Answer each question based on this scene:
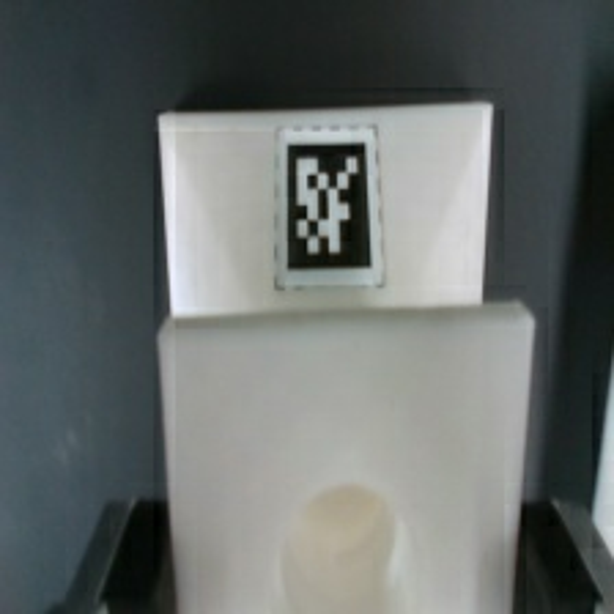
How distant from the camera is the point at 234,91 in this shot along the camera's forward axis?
0.123 m

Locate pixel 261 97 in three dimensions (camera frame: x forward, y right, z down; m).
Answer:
(0.123, -0.014, -0.033)

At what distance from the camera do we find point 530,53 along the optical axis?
0.410 ft

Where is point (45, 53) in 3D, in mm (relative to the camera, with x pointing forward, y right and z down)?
(119, -73, -38)

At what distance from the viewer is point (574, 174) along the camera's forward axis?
13.1 cm

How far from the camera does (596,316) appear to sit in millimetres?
138

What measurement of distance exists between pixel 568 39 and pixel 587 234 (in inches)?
1.33

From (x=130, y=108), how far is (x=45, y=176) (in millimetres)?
27

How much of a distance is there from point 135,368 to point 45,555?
4.9cm

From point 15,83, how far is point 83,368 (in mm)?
49

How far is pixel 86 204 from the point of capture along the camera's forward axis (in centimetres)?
12.6

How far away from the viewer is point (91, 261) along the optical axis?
0.421ft

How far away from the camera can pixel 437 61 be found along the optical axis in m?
0.124

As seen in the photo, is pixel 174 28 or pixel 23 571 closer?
pixel 174 28

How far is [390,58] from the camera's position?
12.3 cm

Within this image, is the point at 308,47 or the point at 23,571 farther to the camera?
the point at 23,571

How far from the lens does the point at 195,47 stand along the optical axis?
121mm

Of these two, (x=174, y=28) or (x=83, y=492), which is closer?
(x=174, y=28)

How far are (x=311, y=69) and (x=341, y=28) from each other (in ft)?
0.034

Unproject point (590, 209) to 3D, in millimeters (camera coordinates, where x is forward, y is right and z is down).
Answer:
(133, 85, -16)

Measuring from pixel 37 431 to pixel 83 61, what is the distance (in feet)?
0.217
